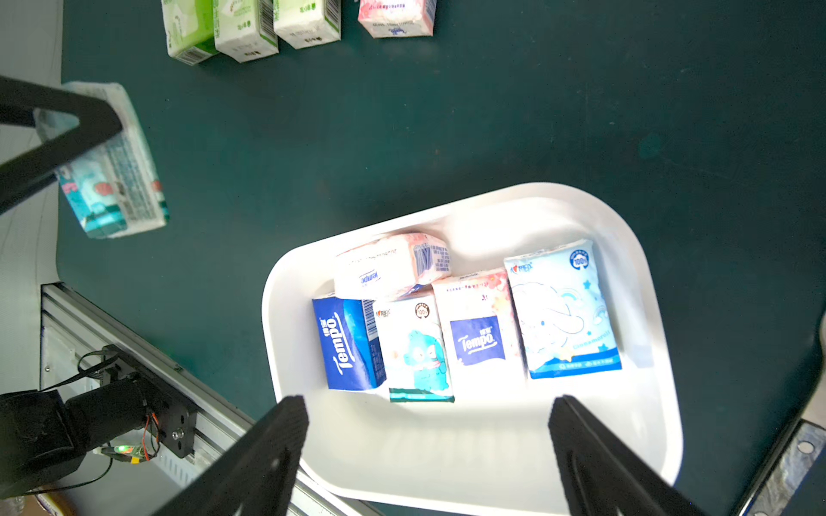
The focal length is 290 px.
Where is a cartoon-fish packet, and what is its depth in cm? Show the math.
Pixel: (408, 327)
Opposite edges: (382, 357), (443, 345)
Span in pixels = sqrt((443 - 382)^2 + (357 - 345)^2) = 62 px
True span: about 4.9 cm
Distance = focal length * true span / span in pixels = 290 * 4.9 / 62 = 22.9 cm
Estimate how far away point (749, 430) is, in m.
0.173
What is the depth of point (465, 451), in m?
0.210
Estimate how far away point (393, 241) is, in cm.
16.8
